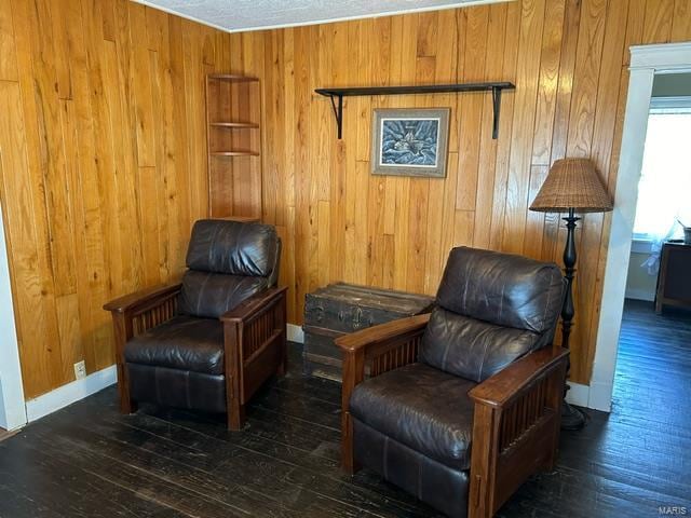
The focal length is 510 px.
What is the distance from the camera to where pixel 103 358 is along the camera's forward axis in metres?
3.19

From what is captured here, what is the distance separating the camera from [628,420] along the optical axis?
292 cm

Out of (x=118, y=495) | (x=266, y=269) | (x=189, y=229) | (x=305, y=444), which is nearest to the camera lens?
(x=118, y=495)

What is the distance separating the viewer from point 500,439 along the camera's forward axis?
196cm

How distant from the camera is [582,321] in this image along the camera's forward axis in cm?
303

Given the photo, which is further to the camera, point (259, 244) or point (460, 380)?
point (259, 244)

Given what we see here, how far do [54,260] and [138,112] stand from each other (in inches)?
41.9

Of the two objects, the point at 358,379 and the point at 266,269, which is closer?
the point at 358,379

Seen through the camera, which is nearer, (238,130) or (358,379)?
(358,379)

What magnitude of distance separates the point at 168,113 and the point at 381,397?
96.2 inches

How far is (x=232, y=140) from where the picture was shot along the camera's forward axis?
402 cm

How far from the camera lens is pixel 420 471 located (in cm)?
203

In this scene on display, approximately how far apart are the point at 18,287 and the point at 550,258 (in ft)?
9.72

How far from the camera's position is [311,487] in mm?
2281

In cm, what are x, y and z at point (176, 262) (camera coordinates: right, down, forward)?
(-121, 3, 366)

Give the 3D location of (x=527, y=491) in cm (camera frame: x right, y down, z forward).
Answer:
(81, 103, 227)

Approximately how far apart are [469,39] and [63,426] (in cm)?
319

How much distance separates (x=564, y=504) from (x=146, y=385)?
2138 mm

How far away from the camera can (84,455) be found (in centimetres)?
249

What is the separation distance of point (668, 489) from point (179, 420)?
244 cm

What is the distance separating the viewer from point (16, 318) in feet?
8.80

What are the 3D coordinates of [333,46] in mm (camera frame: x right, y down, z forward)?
(-85, -1459, 3518)

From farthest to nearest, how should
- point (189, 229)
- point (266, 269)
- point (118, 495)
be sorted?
1. point (189, 229)
2. point (266, 269)
3. point (118, 495)
